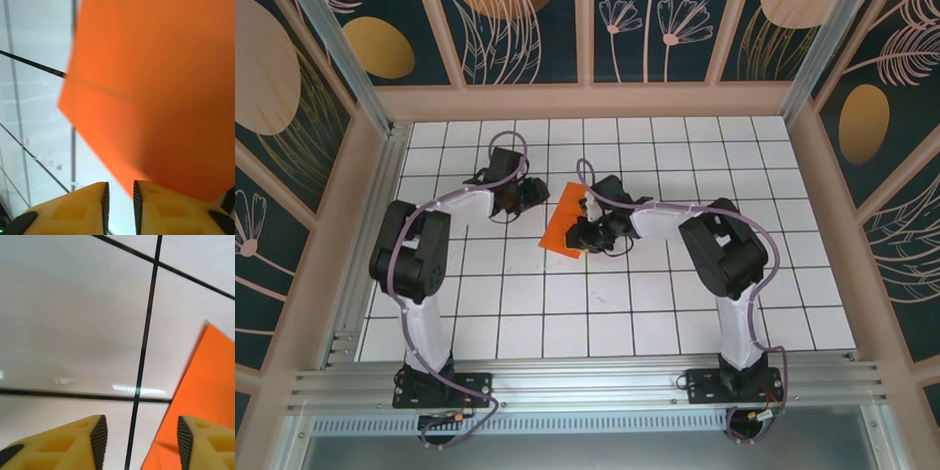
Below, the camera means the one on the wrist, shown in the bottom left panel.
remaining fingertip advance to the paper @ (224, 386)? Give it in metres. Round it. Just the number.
0.08

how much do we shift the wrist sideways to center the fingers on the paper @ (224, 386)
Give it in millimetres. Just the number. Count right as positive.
+75

